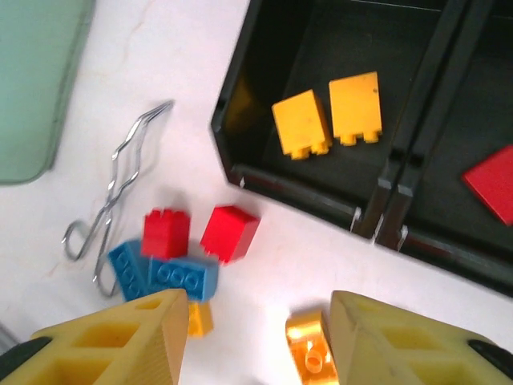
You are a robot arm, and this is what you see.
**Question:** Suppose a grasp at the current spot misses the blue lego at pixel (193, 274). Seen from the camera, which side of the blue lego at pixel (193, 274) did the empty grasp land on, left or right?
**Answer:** right

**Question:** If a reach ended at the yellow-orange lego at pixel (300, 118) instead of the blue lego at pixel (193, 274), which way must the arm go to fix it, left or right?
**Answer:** left

